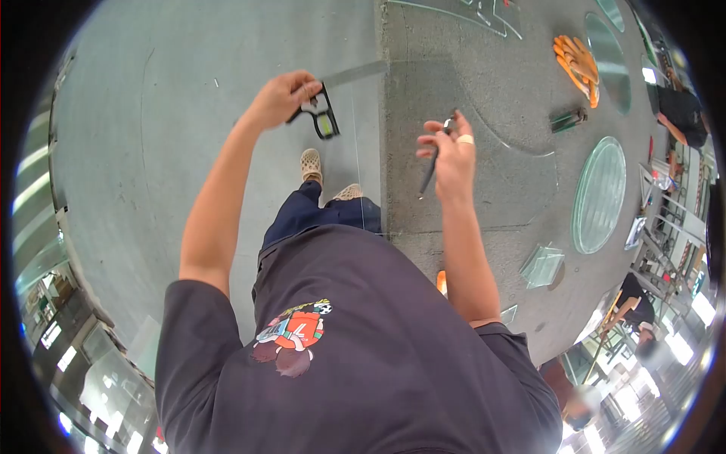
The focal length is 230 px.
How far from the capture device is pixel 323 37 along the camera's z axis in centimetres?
83.8

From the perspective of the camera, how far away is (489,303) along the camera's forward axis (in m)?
0.34

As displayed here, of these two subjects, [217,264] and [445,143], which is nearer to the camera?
[217,264]

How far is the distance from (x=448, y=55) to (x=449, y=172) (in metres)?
0.28

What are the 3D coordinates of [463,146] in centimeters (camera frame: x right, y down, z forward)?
(14.3, -13.8, 31.5)

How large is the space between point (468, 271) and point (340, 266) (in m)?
0.19

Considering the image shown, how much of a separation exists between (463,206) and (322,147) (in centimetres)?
101.0

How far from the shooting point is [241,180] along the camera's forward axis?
0.968 feet

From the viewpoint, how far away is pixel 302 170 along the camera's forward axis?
1.14 metres

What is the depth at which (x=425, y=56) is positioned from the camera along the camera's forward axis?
34.1cm

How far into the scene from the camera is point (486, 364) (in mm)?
206

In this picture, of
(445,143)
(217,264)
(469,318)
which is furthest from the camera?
(469,318)

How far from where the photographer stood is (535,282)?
0.58m

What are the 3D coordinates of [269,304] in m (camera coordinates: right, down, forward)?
(-0.144, 0.097, 0.305)

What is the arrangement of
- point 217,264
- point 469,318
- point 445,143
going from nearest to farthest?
1. point 217,264
2. point 445,143
3. point 469,318

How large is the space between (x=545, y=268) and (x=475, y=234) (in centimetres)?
43.9

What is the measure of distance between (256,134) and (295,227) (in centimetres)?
23.0

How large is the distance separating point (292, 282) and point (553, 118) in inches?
27.97

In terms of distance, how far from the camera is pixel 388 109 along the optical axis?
1.286 ft

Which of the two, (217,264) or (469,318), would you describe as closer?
(217,264)

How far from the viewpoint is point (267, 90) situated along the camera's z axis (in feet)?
0.88

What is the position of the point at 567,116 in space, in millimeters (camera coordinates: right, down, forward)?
(555, -338, 403)
